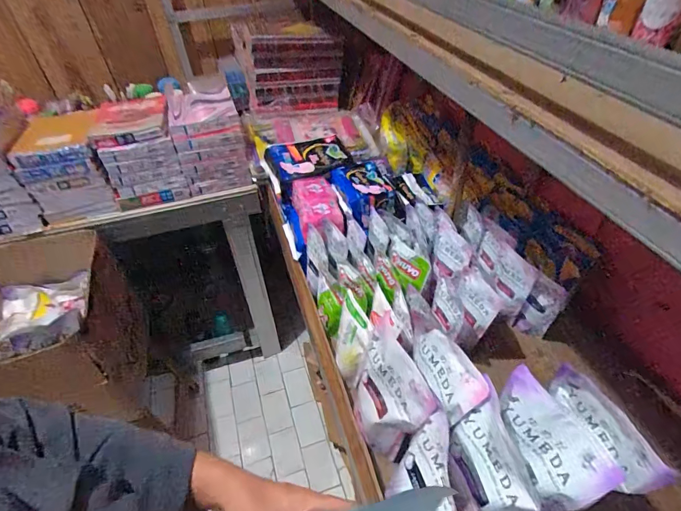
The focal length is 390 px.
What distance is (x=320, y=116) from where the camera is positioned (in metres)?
1.17

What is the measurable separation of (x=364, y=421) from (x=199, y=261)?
83.7 cm

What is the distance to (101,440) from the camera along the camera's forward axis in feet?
1.13

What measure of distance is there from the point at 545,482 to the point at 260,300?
111.2 centimetres

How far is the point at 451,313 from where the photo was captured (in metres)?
0.61

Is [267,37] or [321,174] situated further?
[267,37]

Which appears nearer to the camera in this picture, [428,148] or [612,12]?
[612,12]

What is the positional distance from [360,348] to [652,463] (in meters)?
0.34

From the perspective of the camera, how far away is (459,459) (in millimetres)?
455

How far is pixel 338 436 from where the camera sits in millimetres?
916

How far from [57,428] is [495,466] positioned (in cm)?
42.9

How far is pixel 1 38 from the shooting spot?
50.93 inches

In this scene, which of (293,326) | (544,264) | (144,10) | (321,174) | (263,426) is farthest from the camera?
(293,326)

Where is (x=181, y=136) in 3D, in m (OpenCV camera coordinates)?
(-0.373, -0.280, 0.905)

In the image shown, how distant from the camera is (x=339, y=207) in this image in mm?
746

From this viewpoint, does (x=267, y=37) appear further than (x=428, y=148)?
Yes

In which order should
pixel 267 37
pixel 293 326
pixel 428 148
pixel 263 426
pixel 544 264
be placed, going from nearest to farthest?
pixel 544 264, pixel 428 148, pixel 267 37, pixel 263 426, pixel 293 326

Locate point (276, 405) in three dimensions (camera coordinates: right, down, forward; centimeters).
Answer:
(-23.8, 56.0, 143.4)

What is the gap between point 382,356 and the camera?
48.3cm

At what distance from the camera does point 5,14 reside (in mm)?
1248

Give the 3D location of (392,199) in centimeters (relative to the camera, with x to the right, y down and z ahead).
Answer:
(10.4, -11.0, 76.1)

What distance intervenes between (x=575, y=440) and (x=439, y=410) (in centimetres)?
14.4

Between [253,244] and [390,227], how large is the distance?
598 mm
